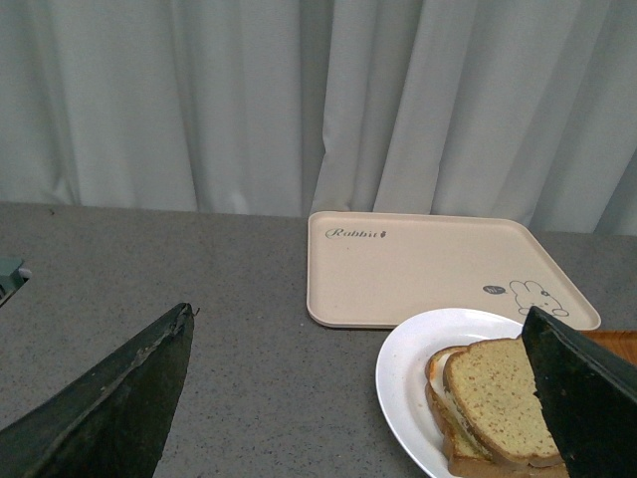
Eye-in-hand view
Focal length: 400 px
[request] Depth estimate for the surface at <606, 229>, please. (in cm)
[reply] around 72.7 cm
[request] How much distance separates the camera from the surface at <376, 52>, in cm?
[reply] around 55.0 cm
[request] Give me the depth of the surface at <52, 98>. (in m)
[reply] around 0.602 m
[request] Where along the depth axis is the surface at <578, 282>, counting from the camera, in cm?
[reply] around 59.3 cm
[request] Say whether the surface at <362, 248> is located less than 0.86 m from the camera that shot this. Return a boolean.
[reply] true
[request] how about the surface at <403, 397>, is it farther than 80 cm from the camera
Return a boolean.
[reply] false
